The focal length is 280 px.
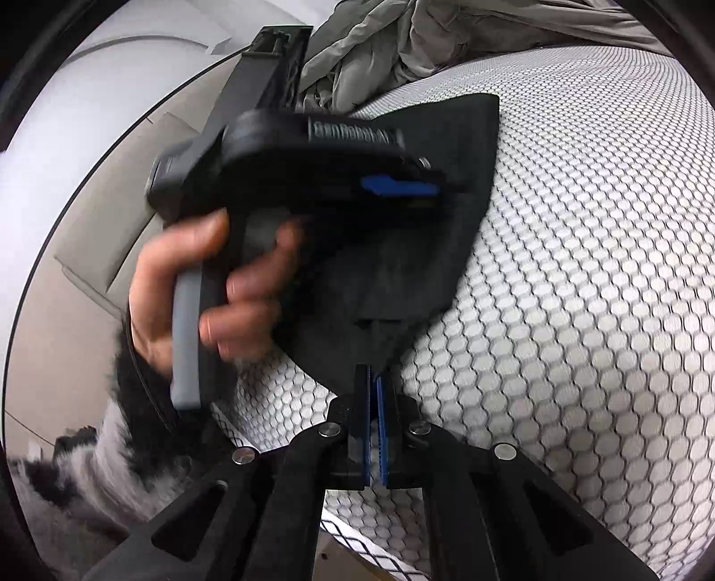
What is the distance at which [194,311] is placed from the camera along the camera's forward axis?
4.30 inches

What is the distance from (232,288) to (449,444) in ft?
0.360

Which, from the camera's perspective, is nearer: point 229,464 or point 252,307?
point 229,464

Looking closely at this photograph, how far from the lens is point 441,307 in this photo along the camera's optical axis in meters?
0.114

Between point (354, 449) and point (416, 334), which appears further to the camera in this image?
point (416, 334)

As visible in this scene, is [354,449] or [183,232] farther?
[183,232]

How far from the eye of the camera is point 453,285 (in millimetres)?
116

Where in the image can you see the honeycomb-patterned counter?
(581,313)

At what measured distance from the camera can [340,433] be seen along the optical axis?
0.251ft

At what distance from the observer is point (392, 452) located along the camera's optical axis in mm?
71

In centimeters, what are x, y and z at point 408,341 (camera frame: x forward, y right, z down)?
(11.8, 1.9, 1.6)

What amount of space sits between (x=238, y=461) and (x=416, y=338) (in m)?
0.086

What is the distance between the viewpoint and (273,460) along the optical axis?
0.067 m

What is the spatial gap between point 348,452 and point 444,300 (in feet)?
0.239

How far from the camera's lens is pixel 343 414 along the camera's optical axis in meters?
0.089

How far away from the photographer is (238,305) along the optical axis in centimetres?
11.9

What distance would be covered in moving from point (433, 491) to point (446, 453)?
15 mm

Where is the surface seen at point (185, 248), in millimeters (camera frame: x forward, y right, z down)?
(101, -79, -25)
